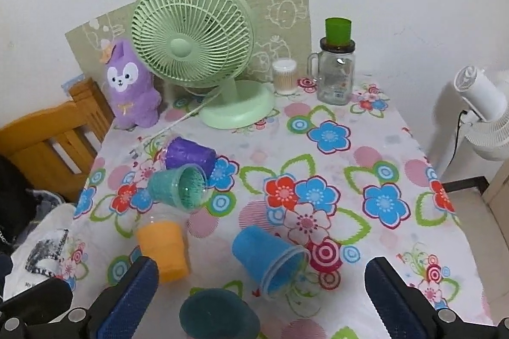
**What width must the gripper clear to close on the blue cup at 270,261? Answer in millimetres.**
60 mm

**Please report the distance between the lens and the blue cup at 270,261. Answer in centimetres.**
28.0 cm

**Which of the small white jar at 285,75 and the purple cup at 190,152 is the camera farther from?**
the small white jar

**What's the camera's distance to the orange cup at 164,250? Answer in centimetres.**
31.9 cm

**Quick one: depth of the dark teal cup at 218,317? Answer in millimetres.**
211 mm

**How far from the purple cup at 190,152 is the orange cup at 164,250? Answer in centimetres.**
17.3 cm

